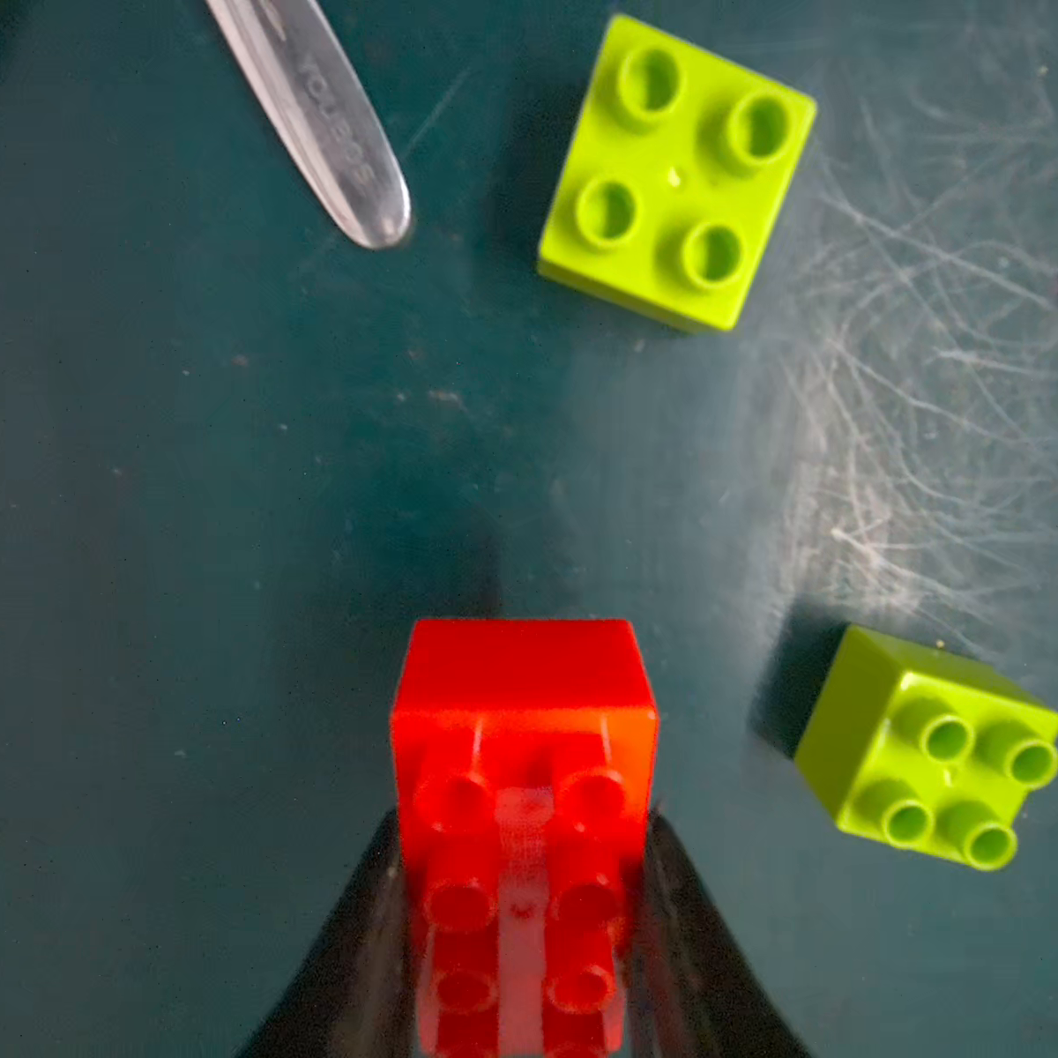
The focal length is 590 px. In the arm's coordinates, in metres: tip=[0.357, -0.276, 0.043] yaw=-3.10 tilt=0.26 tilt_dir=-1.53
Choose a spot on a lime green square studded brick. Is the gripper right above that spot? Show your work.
Lime green square studded brick: at (691, 130)
Going straight down, the gripper lands at: (532, 847)
Offset right in the picture ~ 0.024 m
Offset up in the picture ~ 0.103 m
Picture right, in the arm's axes = (cos(yaw), sin(yaw)) = (cos(-3.10), sin(-3.10)) = (-0.999, -0.042)
Picture up, in the arm's axes = (-sin(yaw), cos(yaw)) = (0.042, -0.999)
Move = offset right * picture right + offset up * picture up = 0.024 * (-0.999, -0.042) + 0.103 * (0.042, -0.999) = (-0.020, -0.104) m
Target = tip + move = (0.357, -0.276) + (-0.020, -0.104) = (0.337, -0.380) m
Distance to move = sqrt((-0.020)**2 + (-0.104)**2) = 0.106 m
Lined up (within 0.02 m)? 0.106 >= 0.02, so no
